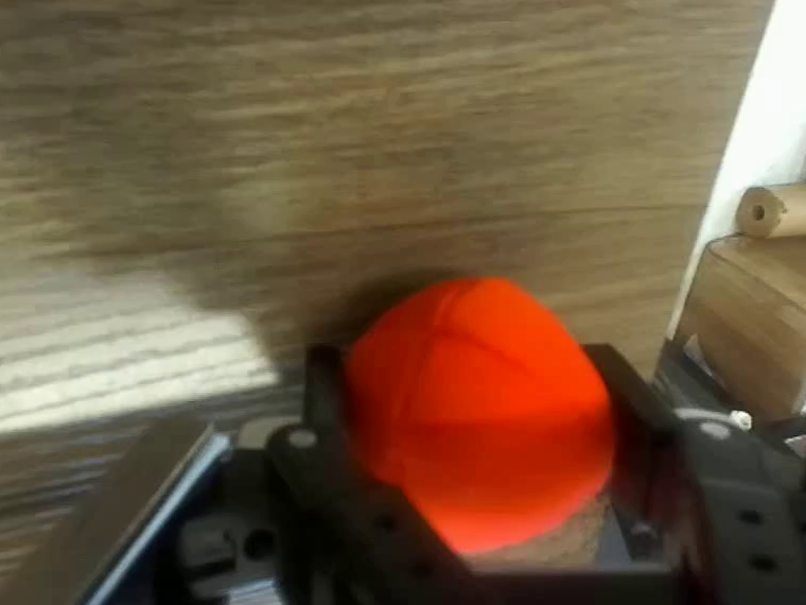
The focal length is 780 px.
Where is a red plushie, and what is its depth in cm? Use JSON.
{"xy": [484, 414], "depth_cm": 13.3}
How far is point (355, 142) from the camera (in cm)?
14.0
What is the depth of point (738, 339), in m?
1.268
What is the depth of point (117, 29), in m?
0.117
